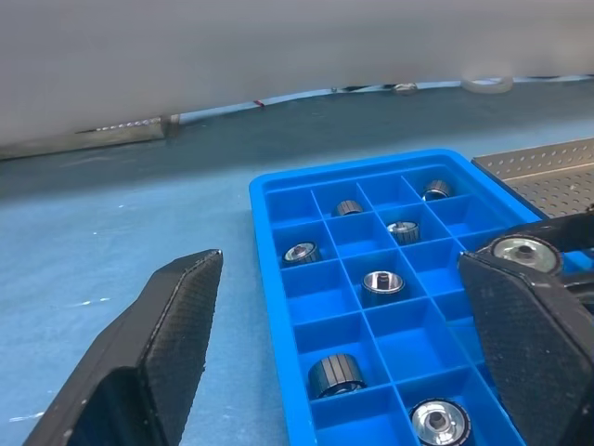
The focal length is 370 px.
In camera coordinates, pixel (446, 426) has a depth of 20.6 cm.
When pixel (458, 70) and pixel (577, 182) are compared by distance to the camera, the closer is pixel (577, 182).
The offset in depth of pixel (103, 137) relative to pixel (487, 226) is 26.9 cm.
